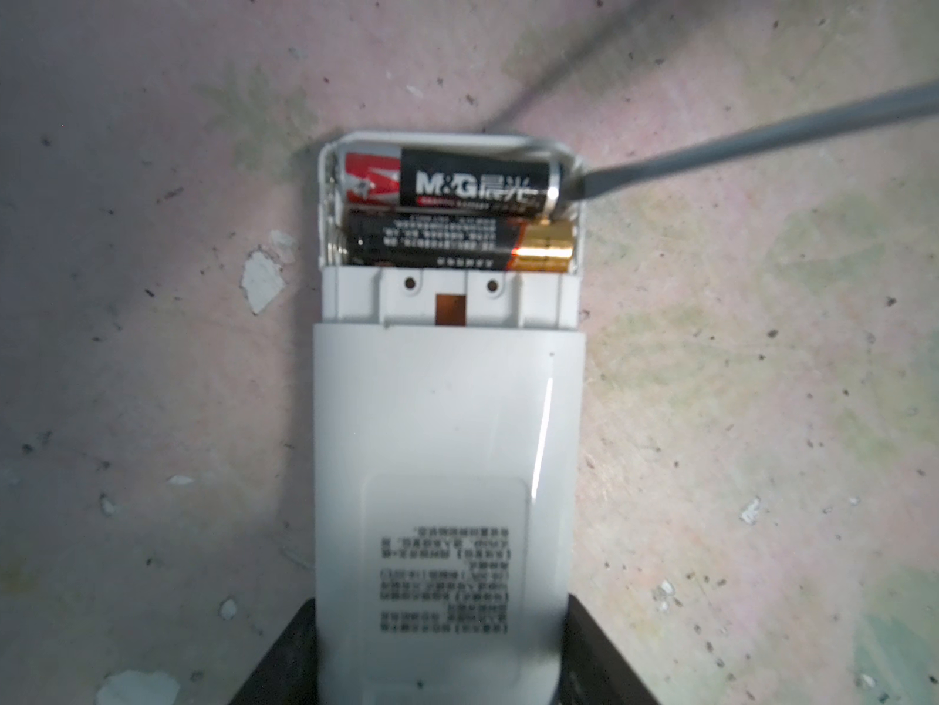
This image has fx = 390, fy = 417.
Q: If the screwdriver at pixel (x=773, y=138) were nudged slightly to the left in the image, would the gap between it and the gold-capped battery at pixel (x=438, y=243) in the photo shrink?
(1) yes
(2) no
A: 1
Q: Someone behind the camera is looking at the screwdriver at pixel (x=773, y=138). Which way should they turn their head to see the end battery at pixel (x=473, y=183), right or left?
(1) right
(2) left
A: 2
